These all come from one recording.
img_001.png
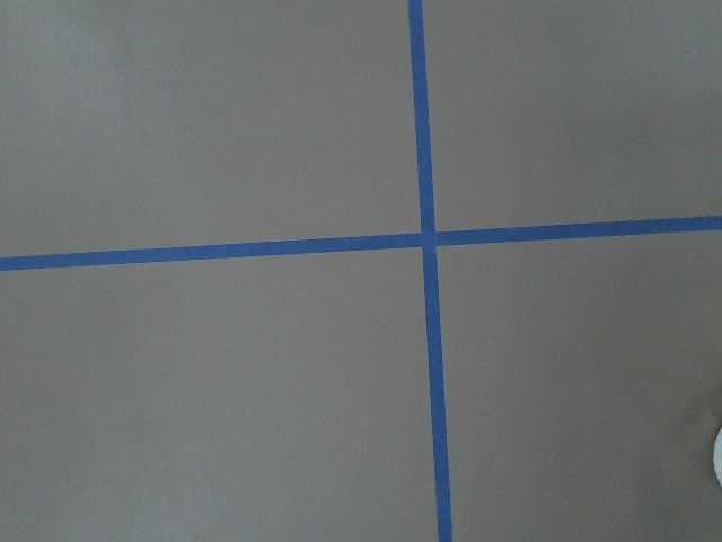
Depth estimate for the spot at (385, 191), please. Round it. 37 cm
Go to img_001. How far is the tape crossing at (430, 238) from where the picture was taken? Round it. 37 cm
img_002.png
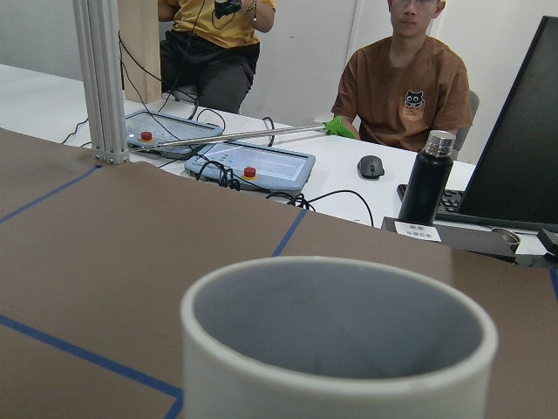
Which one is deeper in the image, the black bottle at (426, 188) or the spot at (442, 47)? The spot at (442, 47)
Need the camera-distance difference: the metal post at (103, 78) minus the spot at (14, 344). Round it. 28 cm
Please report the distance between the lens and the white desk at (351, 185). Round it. 105 cm
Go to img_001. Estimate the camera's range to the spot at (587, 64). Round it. 36 cm
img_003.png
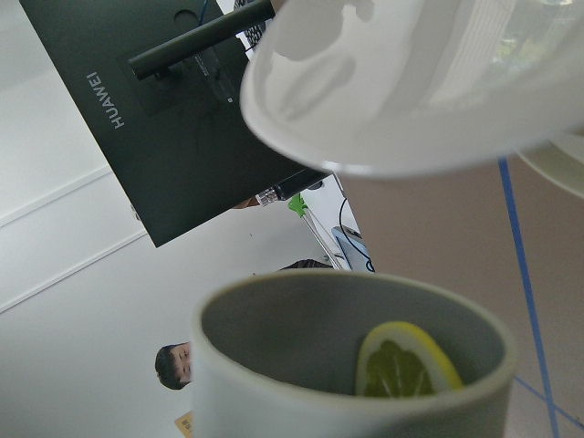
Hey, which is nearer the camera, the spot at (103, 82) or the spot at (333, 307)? The spot at (333, 307)
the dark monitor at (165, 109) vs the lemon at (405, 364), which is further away The dark monitor
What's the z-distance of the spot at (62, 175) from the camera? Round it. 235 cm
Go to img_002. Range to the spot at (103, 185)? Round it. 72 cm
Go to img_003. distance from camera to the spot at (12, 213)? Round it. 232 cm
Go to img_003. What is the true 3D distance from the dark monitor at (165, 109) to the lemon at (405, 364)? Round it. 72 cm
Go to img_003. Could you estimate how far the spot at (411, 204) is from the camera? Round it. 58 cm
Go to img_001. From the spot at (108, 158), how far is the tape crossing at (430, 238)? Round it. 24 cm
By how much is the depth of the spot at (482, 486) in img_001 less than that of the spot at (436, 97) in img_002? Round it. 113 cm
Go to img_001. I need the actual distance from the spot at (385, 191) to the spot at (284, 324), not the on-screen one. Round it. 12 cm
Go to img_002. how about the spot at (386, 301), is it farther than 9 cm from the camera Yes
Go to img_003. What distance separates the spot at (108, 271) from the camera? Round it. 257 cm
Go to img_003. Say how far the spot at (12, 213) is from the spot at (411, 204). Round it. 244 cm
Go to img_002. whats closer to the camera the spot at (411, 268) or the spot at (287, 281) The spot at (287, 281)
